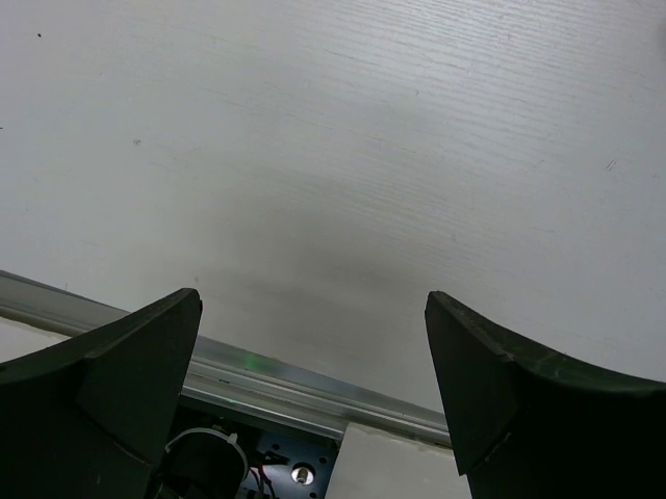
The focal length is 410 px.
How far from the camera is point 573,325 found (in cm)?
27.3

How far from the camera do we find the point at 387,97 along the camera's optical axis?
0.25 meters

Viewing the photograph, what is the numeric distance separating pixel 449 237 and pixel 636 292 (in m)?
0.12

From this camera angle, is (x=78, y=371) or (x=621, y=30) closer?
(x=78, y=371)

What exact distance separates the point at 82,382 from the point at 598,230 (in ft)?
0.92

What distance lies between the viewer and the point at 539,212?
254 millimetres

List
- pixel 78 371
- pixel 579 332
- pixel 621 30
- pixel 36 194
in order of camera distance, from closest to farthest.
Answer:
pixel 78 371 → pixel 621 30 → pixel 579 332 → pixel 36 194

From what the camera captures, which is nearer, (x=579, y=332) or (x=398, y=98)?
(x=398, y=98)

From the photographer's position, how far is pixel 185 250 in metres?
0.30

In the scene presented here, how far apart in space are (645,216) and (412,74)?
166 millimetres

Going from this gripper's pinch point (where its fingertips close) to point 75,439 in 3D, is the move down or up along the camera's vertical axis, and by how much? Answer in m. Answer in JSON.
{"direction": "down", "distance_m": 0.020}

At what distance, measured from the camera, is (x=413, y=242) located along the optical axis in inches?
10.74

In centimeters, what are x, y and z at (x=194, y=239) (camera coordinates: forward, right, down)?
(29.7, -9.5, -1.0)

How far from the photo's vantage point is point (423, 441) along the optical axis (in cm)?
32.5

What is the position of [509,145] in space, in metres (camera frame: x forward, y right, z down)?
(0.245, 0.111, -0.066)

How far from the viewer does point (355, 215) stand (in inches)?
10.75

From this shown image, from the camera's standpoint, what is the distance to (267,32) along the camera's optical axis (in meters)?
0.25

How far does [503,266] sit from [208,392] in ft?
0.83

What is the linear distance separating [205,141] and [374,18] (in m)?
0.13

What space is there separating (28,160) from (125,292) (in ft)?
0.39

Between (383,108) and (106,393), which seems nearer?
(106,393)

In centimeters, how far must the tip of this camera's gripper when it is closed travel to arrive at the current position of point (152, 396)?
6.1

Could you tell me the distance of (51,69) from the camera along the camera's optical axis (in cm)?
27.4

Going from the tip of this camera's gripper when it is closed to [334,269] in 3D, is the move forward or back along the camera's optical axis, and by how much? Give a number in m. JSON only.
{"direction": "forward", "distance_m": 0.138}

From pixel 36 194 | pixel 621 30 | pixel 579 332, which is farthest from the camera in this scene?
pixel 36 194

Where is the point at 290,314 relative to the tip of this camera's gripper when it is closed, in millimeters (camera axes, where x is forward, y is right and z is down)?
(154, -20, 29)

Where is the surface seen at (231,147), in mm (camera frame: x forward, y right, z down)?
(271, -62, -71)
